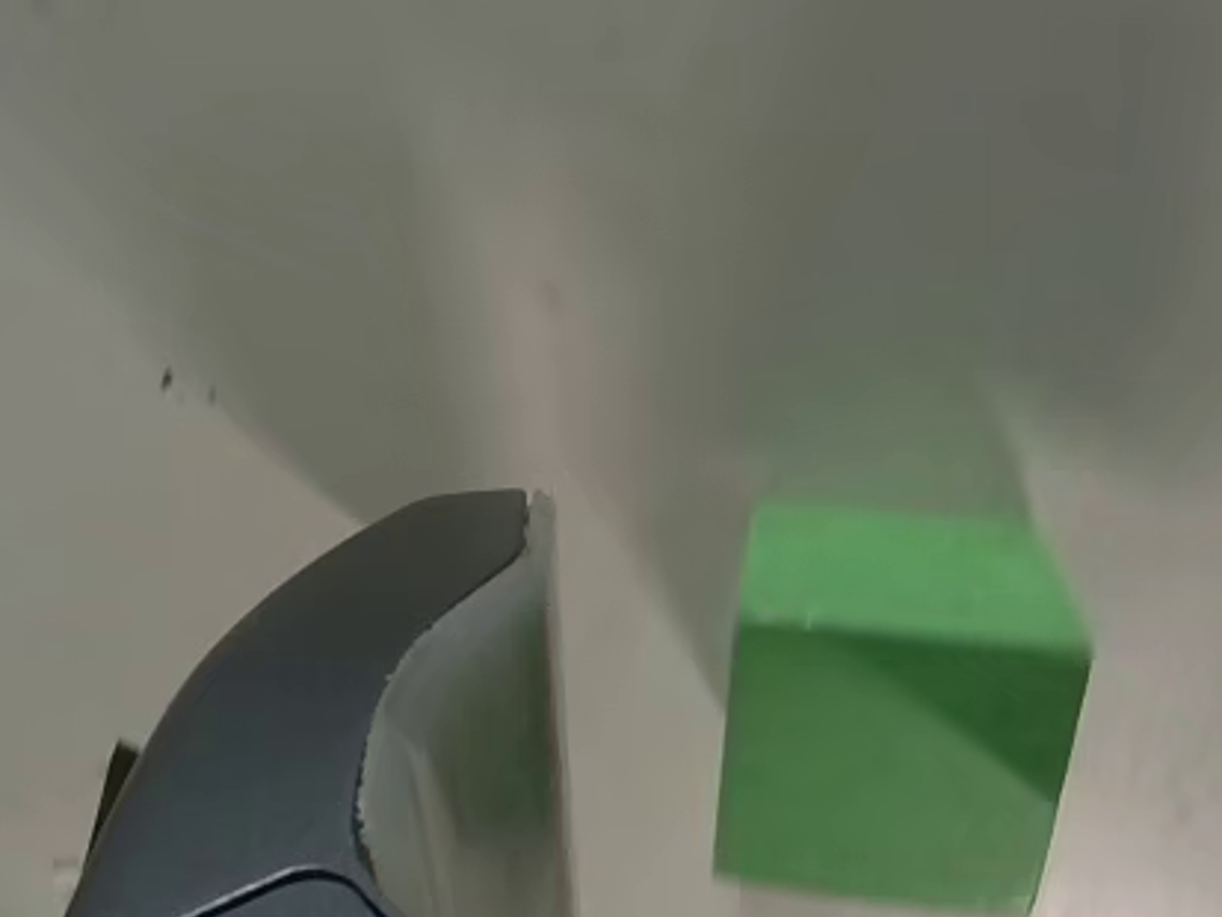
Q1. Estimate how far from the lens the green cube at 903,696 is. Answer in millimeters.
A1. 137 millimeters

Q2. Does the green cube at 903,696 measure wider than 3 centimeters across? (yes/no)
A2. yes

